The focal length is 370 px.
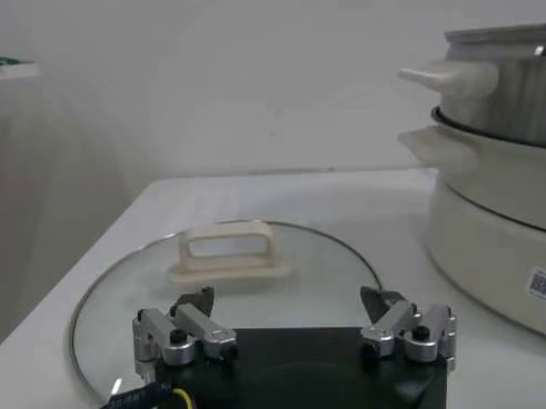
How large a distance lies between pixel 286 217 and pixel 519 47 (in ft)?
1.06

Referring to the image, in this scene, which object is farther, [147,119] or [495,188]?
[147,119]

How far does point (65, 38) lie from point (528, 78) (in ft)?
2.09

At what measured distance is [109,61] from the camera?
1.960 ft

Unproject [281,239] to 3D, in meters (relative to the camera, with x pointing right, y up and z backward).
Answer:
(0.011, -0.042, -0.434)

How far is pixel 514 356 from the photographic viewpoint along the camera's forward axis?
265mm

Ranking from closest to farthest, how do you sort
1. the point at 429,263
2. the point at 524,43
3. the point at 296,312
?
the point at 524,43, the point at 296,312, the point at 429,263

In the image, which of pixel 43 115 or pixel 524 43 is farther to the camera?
pixel 43 115

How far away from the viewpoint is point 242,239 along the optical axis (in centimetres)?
31.8

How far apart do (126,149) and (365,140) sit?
1.408ft

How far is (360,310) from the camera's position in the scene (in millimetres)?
322

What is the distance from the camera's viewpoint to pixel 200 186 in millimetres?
622

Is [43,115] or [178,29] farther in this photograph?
[43,115]

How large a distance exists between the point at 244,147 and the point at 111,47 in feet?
0.88

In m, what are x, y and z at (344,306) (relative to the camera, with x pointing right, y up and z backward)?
(0.064, -0.092, -0.329)

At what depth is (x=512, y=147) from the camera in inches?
9.67

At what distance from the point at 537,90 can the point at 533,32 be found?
0.04 m

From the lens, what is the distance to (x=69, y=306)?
34.5cm

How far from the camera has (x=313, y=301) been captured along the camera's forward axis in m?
0.33

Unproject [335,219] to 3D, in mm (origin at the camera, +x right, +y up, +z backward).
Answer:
(83, -20, -490)

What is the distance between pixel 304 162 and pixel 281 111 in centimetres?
10.0

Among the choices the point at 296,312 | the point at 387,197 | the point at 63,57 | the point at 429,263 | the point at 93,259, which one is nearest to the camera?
the point at 296,312

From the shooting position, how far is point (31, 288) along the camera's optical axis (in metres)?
0.80
